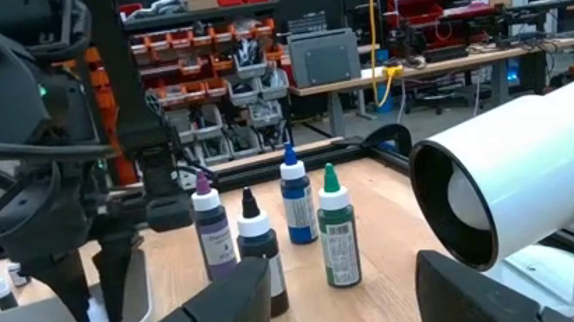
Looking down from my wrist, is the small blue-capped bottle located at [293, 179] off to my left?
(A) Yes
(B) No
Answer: A
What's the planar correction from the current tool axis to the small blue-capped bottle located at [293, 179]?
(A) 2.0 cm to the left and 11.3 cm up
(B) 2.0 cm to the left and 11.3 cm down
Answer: B
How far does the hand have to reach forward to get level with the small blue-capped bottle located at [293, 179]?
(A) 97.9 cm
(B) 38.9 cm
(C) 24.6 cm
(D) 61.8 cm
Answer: B
